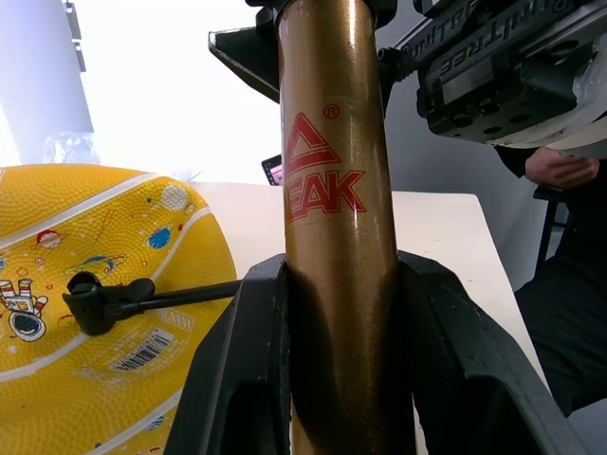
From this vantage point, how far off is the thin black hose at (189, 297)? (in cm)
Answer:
~19.2 centimetres
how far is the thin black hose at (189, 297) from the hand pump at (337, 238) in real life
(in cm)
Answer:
~13.4 centimetres
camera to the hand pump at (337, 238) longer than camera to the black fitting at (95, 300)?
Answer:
no
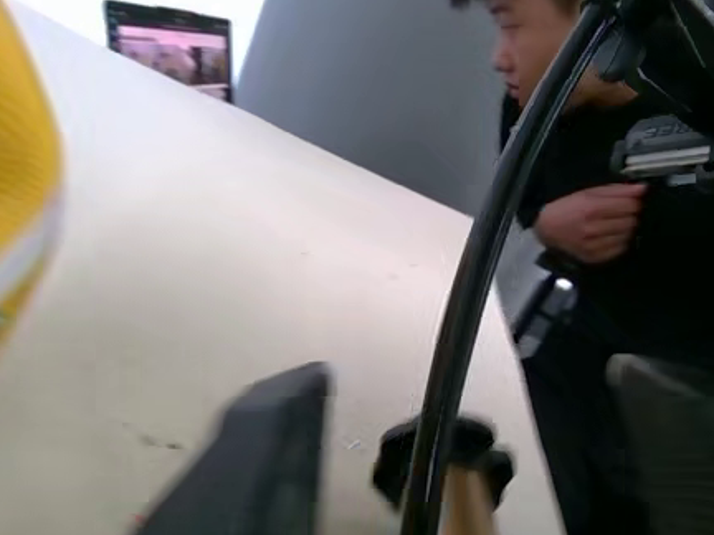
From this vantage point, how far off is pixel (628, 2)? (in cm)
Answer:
~11.9 centimetres
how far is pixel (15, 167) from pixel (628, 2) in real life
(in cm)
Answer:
~11.5 centimetres
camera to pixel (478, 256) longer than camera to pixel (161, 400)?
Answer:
no
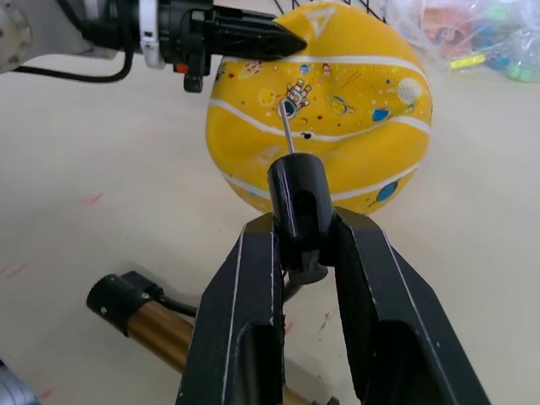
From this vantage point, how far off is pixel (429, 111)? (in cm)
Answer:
~20.7 centimetres
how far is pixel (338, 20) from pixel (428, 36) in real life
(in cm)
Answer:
~29.7 centimetres
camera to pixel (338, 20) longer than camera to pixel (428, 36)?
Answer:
no
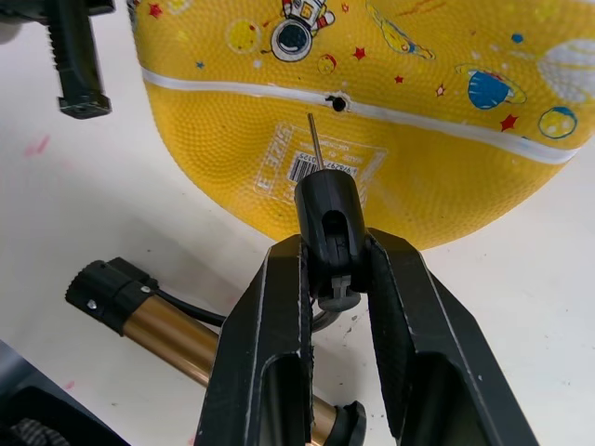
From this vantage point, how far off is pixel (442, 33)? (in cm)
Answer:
~10.8 centimetres
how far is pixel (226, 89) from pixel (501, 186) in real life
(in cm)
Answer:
~10.7 centimetres
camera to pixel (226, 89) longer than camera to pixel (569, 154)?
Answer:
yes
